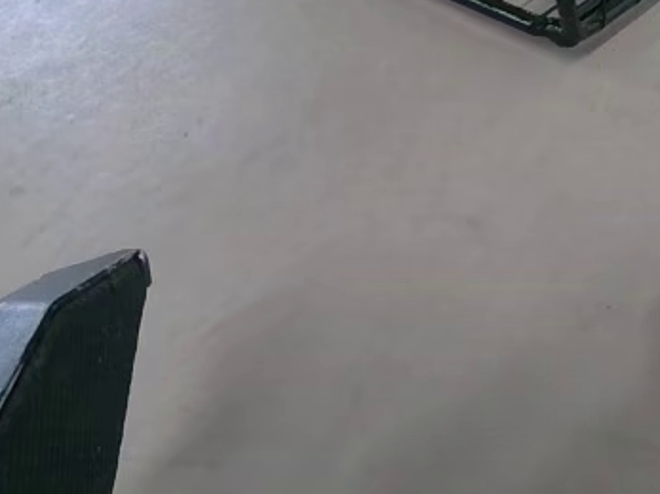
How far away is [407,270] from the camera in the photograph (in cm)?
13.0

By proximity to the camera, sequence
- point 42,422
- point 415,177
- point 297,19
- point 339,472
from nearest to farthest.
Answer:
point 42,422 → point 339,472 → point 415,177 → point 297,19

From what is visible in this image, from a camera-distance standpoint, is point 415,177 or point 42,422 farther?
point 415,177

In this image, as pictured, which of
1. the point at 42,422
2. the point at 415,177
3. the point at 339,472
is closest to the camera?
the point at 42,422

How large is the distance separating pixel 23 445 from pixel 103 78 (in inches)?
5.20

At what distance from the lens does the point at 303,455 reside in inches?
4.43

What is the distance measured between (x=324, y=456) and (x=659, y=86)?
0.10m

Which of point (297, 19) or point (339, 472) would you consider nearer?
point (339, 472)

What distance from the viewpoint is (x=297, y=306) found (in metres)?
0.13

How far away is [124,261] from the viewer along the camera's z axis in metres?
0.10

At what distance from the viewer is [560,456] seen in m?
0.10

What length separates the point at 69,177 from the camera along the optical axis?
0.530 feet

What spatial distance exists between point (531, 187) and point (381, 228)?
2.8 centimetres

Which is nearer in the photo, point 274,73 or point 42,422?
point 42,422

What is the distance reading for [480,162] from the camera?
5.56 inches

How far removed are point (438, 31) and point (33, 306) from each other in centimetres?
12.1

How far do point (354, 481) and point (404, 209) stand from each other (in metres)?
0.05

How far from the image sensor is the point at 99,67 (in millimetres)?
184

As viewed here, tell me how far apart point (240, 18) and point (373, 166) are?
0.217 feet

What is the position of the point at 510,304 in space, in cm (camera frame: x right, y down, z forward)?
(2.9, 0.9, 12.2)

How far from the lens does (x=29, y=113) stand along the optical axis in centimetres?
17.8

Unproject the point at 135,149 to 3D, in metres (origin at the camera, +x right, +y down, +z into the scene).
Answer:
(-0.042, -0.022, 0.163)

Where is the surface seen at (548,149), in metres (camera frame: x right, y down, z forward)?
(0.041, -0.019, 0.140)
